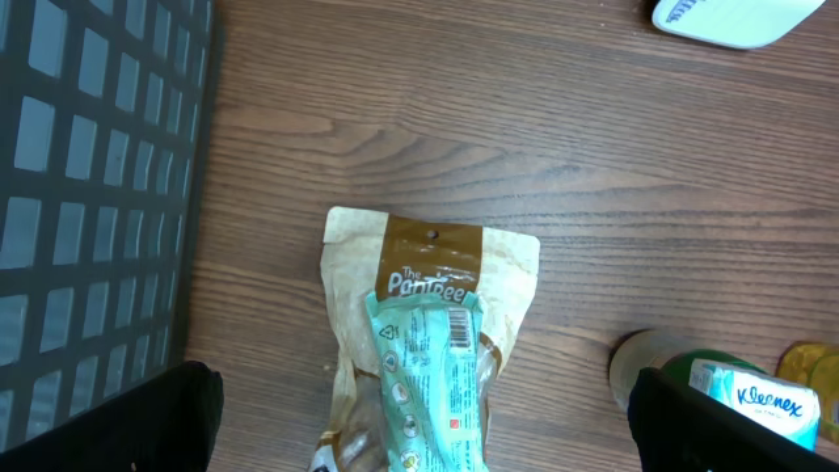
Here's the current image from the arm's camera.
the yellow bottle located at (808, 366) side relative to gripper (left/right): right
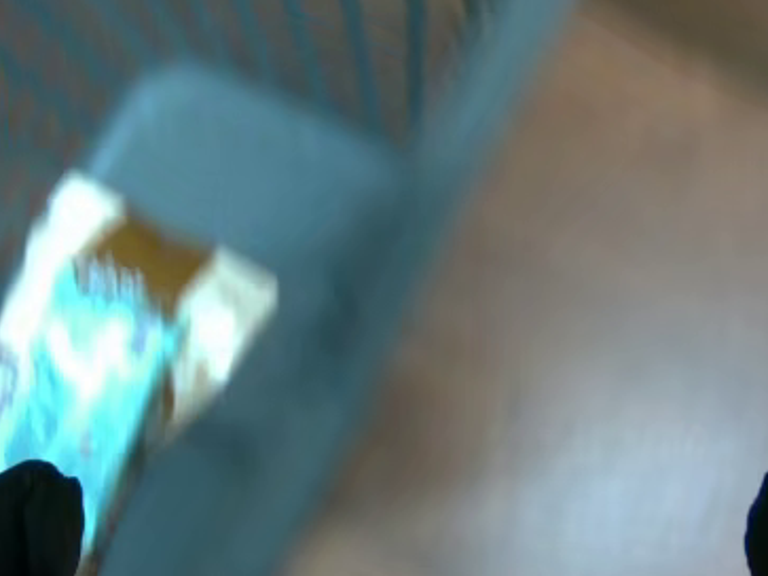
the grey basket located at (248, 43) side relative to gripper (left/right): left
